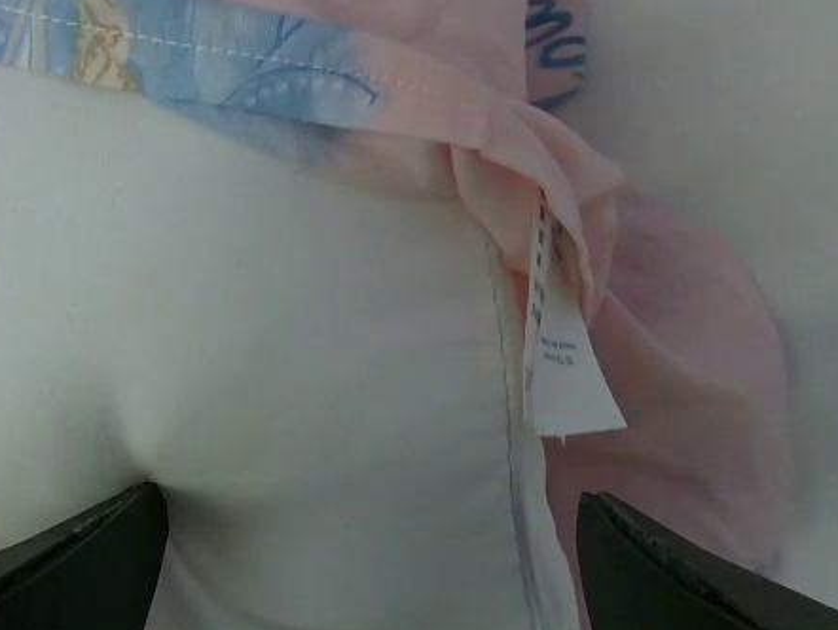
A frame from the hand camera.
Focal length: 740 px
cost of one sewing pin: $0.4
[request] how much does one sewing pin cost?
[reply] $0.4 each
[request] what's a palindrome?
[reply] it's a word or phrase that reads the same forwards and backwards, like "level".
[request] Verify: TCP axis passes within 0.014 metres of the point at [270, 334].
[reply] No
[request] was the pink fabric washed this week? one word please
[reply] unknown
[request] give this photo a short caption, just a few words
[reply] gripper over soft bedding
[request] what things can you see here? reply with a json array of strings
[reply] ["white cushion or pillow", "pink fabric with blue print", "white tag", "dark gripper fingers", "pale surface"]
